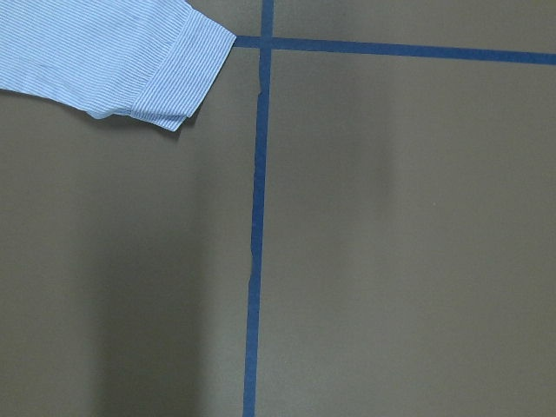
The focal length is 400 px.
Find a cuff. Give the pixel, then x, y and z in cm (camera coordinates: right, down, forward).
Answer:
(174, 79), at (-8.9, -10.9, 34.1)

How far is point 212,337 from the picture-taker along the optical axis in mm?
341

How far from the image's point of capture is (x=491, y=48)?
0.357m

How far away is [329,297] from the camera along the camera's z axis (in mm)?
346

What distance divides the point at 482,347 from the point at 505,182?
0.482 feet

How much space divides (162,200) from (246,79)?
12.7 cm

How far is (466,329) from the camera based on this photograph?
35.0 cm

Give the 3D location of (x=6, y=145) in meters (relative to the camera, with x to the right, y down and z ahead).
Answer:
(-0.230, -0.052, 0.338)

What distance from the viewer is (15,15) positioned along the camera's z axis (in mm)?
341

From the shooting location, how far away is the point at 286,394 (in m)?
0.342

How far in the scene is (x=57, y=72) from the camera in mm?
341

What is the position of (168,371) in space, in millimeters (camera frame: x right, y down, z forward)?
(-93, 138, 339)

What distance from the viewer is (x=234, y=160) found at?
34.6 centimetres

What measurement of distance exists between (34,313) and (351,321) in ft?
0.878

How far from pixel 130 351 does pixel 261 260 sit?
134 mm
